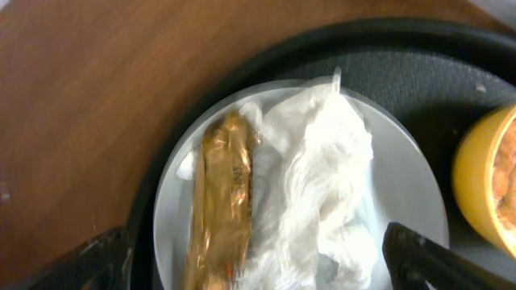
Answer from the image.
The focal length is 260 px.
For a person standing where the camera is and facing the same way, which hand, left or right, is farther from the bowl seen at x=473, y=163?
Answer: Left
Which image direction, right or left, takes a centred tool away from the bowl seen at x=473, y=163?
Answer: Left
